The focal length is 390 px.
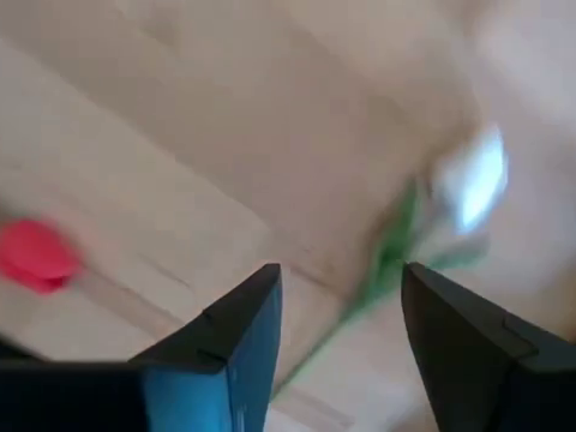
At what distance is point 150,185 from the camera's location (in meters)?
0.231

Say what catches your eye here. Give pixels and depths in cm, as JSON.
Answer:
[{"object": "white rosebud", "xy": [472, 180], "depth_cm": 21.0}]

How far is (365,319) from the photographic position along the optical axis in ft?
0.828

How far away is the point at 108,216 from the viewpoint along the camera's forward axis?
0.790ft

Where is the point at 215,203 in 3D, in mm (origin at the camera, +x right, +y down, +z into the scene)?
(-42, -7, 231)

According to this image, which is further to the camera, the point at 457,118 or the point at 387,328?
the point at 387,328

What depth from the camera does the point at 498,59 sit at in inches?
7.34

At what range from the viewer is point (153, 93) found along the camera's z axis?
21.0 centimetres

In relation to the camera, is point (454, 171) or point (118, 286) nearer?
point (454, 171)

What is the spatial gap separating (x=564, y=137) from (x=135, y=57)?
229 mm

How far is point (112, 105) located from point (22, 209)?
92 mm

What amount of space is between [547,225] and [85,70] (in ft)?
0.881

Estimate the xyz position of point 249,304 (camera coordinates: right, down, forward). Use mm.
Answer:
(-7, 17, 77)

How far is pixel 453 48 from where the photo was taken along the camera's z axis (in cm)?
18.7

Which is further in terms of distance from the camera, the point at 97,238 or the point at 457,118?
the point at 97,238

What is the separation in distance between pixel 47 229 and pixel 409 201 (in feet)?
0.715

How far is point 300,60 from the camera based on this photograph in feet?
0.645

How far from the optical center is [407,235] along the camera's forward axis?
22.7cm
